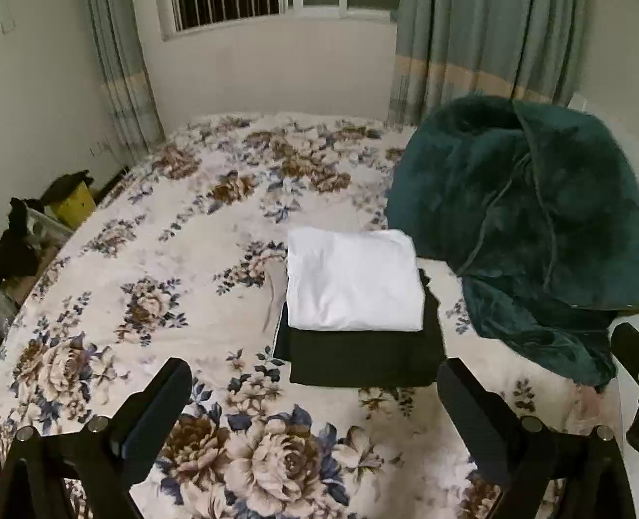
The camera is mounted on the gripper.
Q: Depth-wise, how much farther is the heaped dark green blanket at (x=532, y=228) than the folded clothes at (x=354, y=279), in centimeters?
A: 18.2 centimetres
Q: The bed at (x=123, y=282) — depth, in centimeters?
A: 67.9 centimetres
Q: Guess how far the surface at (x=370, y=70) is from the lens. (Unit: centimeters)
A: 124.1 centimetres
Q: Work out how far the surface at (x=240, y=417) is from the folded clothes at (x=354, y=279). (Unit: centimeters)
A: 32.2 centimetres
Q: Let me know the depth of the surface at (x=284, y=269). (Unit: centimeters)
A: 70.7 centimetres
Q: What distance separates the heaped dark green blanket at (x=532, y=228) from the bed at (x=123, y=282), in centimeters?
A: 107.4 centimetres
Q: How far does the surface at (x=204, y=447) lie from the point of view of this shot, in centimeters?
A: 43.9 centimetres
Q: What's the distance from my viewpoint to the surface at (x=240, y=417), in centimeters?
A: 48.6 centimetres
